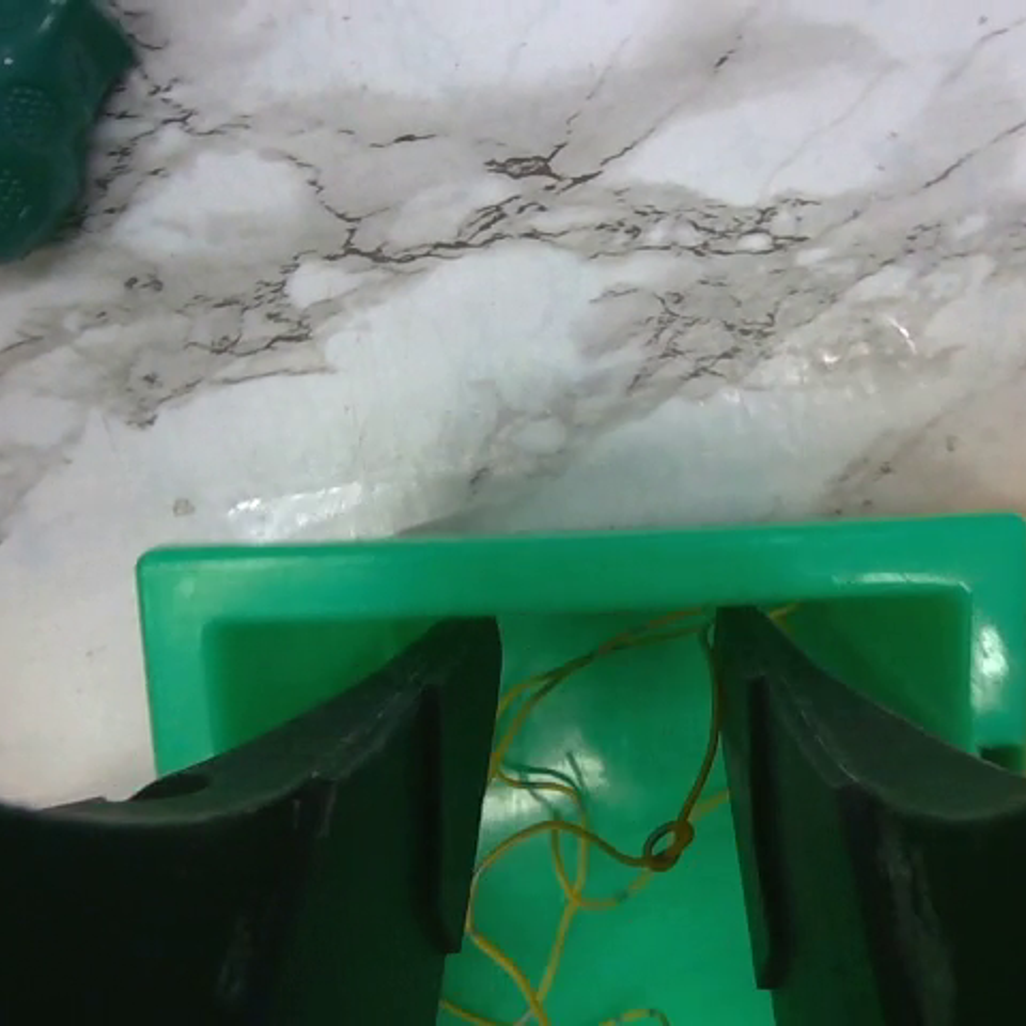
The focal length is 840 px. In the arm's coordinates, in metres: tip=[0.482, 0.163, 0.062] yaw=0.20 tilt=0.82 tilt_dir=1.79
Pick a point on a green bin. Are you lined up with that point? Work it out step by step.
Green bin: pixel (591, 561)
Going straight down, the gripper lands at: (616, 594)
Error right in the image ≈ 0.000 m
Error up in the image ≈ 0.016 m
Image right, in the arm's axes = (cos(yaw), sin(yaw)) = (cos(0.20), sin(0.20)) = (0.980, 0.199)
Image up, in the arm's axes = (-sin(yaw), cos(yaw)) = (-0.199, 0.980)
Move = error right × image right + error up × image up = 0.000 × (0.980, 0.199) + 0.016 × (-0.199, 0.980) = (-0.003, 0.016) m
Target = tip + move = (0.482, 0.163) + (-0.003, 0.016) = (0.479, 0.179) m
Distance to move = √((-0.003)² + 0.016²) = 0.016 m
Lined up (within 0.02 m)? 0.016 < 0.02, so yes
